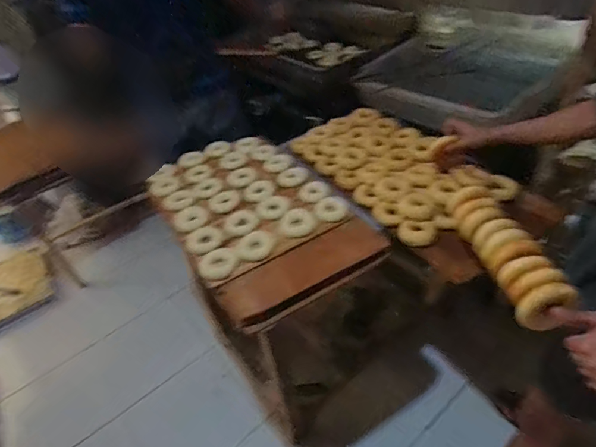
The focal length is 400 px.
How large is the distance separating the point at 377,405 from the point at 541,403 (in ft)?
1.609

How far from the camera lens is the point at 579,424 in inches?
44.09

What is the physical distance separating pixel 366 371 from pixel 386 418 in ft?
0.523

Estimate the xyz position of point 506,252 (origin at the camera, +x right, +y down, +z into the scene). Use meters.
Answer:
(0.385, 0.054, 0.735)

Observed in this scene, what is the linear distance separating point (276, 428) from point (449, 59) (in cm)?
171.7

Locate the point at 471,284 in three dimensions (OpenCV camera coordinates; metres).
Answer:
(0.591, 0.207, 1.354)

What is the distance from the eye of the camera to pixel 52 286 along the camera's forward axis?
2.029m

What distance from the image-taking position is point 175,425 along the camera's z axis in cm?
146.3

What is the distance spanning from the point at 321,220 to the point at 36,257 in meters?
2.017

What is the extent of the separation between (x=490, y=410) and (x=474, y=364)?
0.141 metres

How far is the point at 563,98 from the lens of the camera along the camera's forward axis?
43.25 inches

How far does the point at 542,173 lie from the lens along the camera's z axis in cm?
120.4

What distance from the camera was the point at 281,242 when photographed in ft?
3.232

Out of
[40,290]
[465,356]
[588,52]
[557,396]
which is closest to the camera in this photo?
[588,52]

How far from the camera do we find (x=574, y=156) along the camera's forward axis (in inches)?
45.85

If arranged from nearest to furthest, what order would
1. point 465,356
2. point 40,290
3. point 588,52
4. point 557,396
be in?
point 588,52
point 557,396
point 465,356
point 40,290

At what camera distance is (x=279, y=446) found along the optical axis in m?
1.312

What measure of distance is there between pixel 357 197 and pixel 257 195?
0.288 m

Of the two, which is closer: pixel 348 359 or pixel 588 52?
pixel 588 52

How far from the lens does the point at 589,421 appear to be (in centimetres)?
111.0

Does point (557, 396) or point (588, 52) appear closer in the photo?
point (588, 52)

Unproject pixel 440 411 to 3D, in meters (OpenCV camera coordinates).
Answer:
(0.462, 0.609, 1.292)

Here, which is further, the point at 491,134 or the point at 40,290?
the point at 40,290
